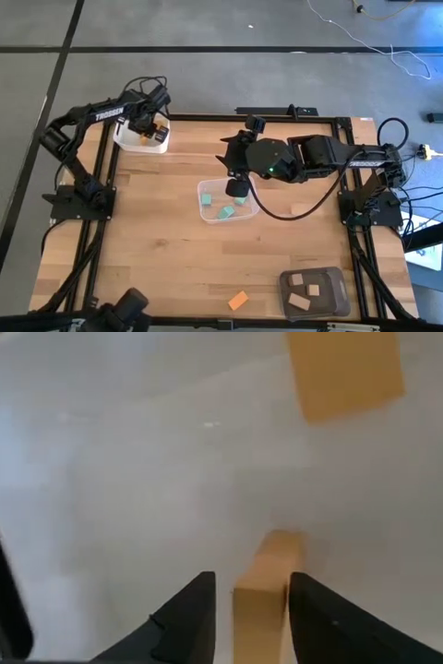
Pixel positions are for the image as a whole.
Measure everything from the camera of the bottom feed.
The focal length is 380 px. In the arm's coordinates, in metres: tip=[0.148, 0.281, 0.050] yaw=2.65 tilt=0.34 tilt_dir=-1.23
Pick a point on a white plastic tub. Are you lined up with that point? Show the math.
White plastic tub: at (134, 466)
Where the gripper would land: (253, 593)
Offset right in the image ≈ -0.059 m
Offset up in the image ≈ 0.040 m
Image right, in the arm's axes = (cos(yaw), sin(yaw)) = (cos(2.65), sin(2.65)) = (-0.882, 0.472)
Image up, in the arm's axes = (-sin(yaw), cos(yaw)) = (-0.472, -0.882)
Move = offset right · image right + offset up · image up = -0.059 · (-0.882, 0.472) + 0.040 · (-0.472, -0.882) = (0.033, -0.063) m
Target = tip + move = (0.148, 0.281) + (0.033, -0.063) = (0.181, 0.218) m
Length of the move = √(0.033² + (-0.063)²) = 0.071 m
Lined up (within 0.02 m)? 0.071 ≥ 0.02, so no
